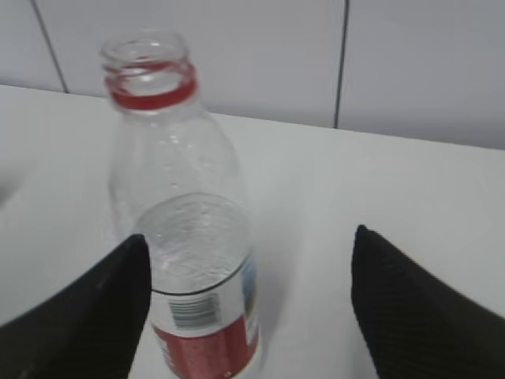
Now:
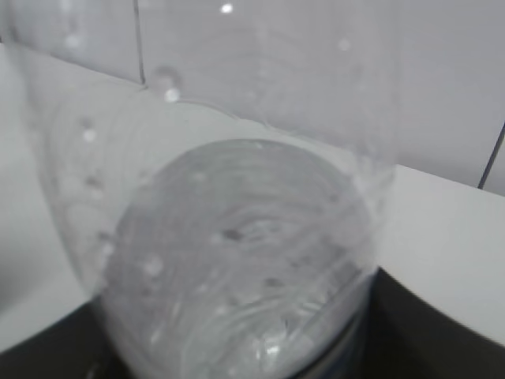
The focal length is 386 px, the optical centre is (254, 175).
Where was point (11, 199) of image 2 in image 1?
[11, 216]
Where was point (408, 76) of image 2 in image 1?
[278, 66]
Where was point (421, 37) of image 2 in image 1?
[280, 38]
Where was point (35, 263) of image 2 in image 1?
[53, 254]
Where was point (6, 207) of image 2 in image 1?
[11, 223]
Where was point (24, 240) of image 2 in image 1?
[37, 242]
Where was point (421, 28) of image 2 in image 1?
[279, 33]
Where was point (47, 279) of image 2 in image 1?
[66, 261]
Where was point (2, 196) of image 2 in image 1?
[3, 216]
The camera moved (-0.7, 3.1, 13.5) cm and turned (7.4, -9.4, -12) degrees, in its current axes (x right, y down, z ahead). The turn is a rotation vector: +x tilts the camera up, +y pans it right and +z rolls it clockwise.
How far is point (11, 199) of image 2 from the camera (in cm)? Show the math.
Match in image 1: (11, 216)
Lens distortion: small
With the camera's turn undone = (11, 216) rotated by (-7.4, 9.4, 12) degrees = (81, 219)
Shift in x = 81 − 11 = 70 px
Pixels from centre = 81 − 254 = -173 px
Depth = (focal length × move right − pixels from centre × move ahead) ÷ shift = (386 × (-0.7) − (-173) × 13.5) ÷ 70 = (-270.2 − (-2335.5)) ÷ 70 = 2065.3 ÷ 70 = 29.5 cm
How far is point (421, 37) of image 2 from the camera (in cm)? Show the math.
Match in image 1: (280, 38)
Lens distortion: small
With the camera's turn undone = (280, 38) rotated by (-7.4, 9.4, 12) degrees = (365, 103)
Shift in y = 103 − 37 = 66 px
Pixels from centre = 103 − 175 = -72 px
Depth = (focal length × move down − pixels from centre × move ahead) ÷ shift = (386 × 3.1 − (-72) × 13.5) ÷ 66 = (1196.6 − (-972)) ÷ 66 = 2168.6 ÷ 66 = 32.9 cm
